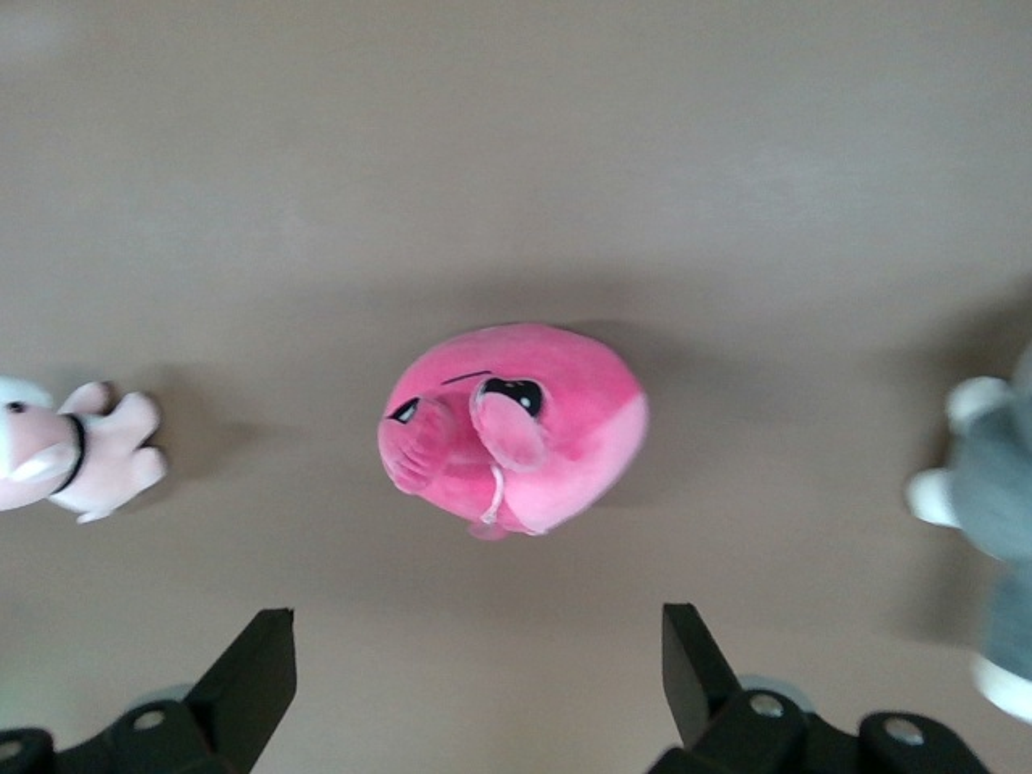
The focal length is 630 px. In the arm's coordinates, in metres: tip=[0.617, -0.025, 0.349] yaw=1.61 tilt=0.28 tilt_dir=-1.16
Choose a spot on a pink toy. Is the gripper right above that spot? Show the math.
Pink toy: pixel (513, 423)
Spot straight below the gripper: (598, 406)
Offset right in the image ≈ -0.037 m
Offset up in the image ≈ 0.004 m
Image right, in the arm's axes = (cos(yaw), sin(yaw)) = (cos(1.61), sin(1.61)) = (-0.039, 0.999)
Image up, in the arm's axes = (-sin(yaw), cos(yaw)) = (-0.999, -0.039)
Move = offset right × image right + offset up × image up = -0.037 × (-0.039, 0.999) + 0.004 × (-0.999, -0.039) = (-0.003, -0.037) m
New position = tip + move = (0.617, -0.025) + (-0.003, -0.037) = (0.614, -0.062) m
Distance to move = √((-0.003)² + (-0.037)²) = 0.037 m
Lined up (within 0.02 m)? 0.037 ≥ 0.02, so no
